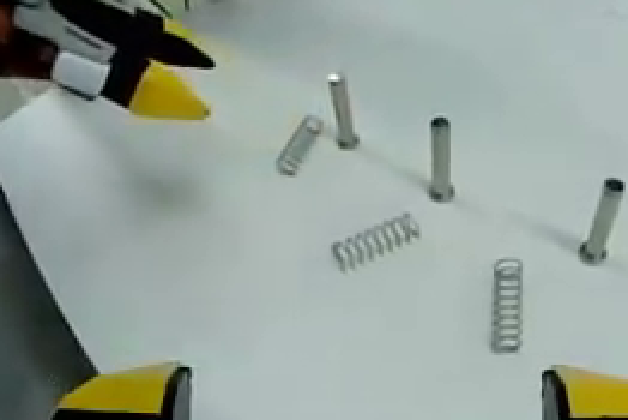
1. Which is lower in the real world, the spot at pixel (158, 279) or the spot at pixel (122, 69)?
spot at pixel (158, 279)
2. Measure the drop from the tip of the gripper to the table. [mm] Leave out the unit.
110
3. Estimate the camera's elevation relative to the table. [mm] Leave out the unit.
238
